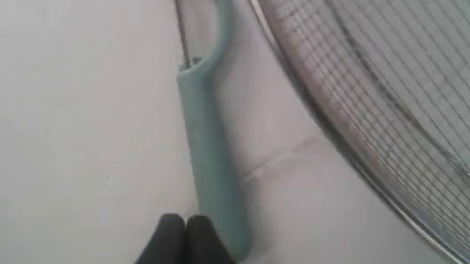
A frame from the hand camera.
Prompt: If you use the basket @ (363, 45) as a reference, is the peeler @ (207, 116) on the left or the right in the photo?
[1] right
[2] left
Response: 2

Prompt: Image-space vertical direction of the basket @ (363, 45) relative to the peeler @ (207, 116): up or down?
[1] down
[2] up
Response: 2

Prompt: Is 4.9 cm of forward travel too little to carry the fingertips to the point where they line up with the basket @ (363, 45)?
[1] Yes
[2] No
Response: 1

